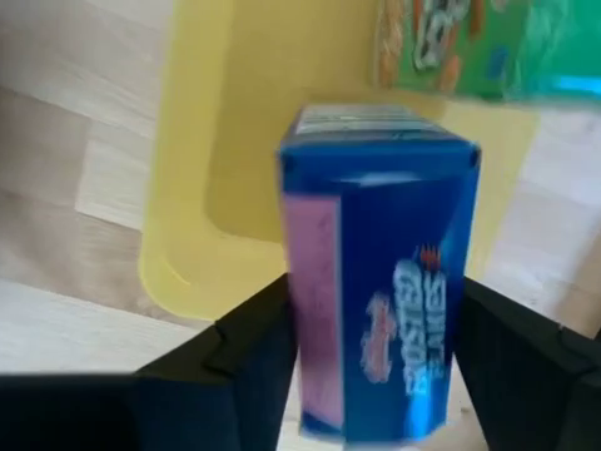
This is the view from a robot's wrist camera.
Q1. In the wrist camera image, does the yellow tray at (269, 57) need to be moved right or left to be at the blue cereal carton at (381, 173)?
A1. right

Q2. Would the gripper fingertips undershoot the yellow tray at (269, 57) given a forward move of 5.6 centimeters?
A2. Yes.

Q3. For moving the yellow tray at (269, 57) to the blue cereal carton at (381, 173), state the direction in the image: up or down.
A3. down

